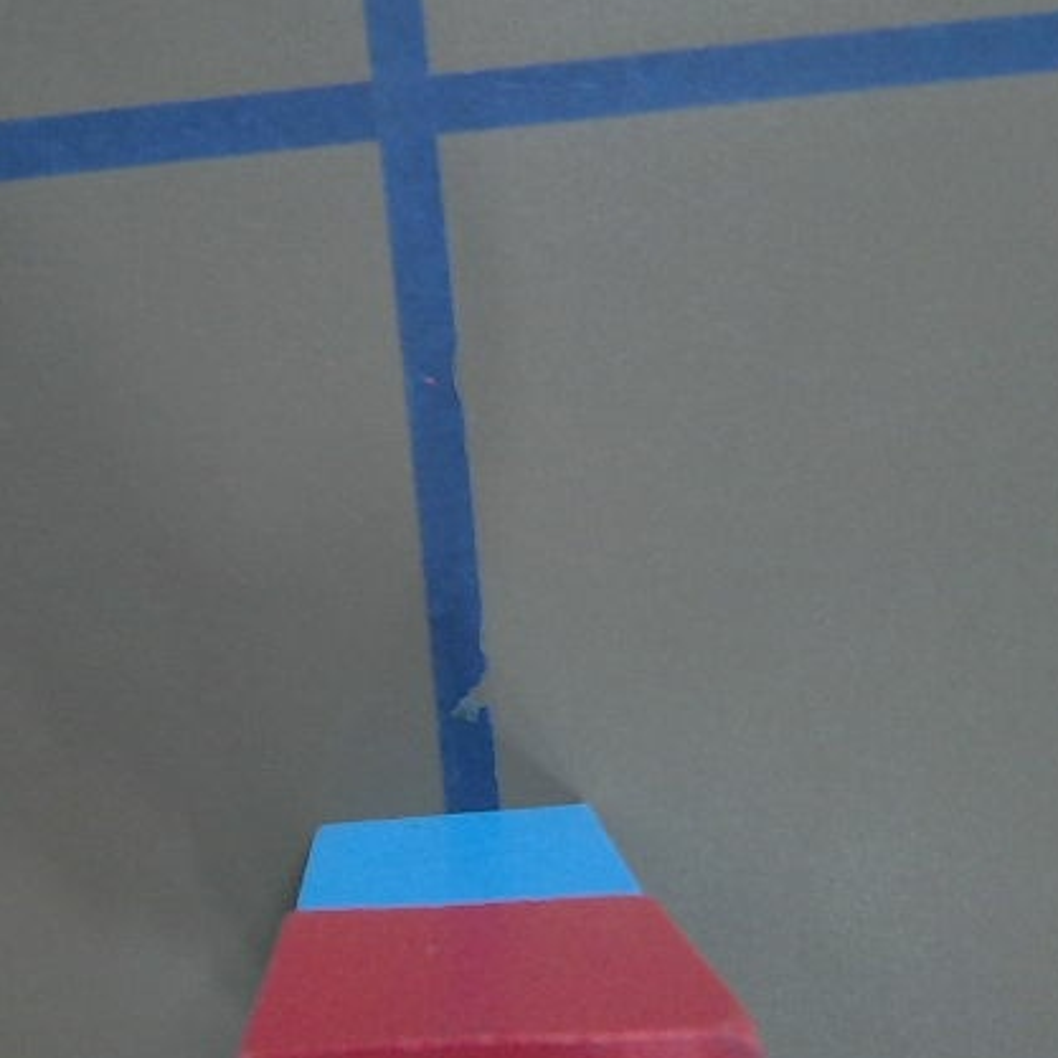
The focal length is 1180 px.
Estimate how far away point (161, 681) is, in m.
0.21
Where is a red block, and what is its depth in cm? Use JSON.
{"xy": [518, 1046], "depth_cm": 11.5}
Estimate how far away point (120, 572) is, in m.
0.21
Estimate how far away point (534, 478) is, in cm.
20.9
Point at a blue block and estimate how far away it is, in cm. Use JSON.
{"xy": [371, 866], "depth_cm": 18.0}
